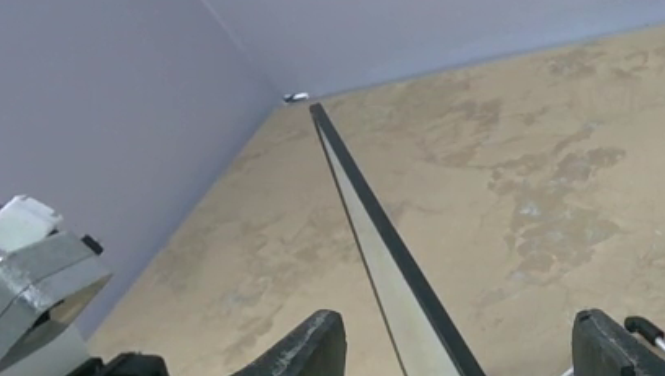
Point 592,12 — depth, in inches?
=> roughly 28.3 in
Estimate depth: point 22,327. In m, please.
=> roughly 0.254 m
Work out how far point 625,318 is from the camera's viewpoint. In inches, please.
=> roughly 16.6 in
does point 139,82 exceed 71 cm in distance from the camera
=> yes
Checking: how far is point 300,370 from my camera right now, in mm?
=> roughly 108 mm
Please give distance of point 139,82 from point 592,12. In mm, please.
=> roughly 570 mm
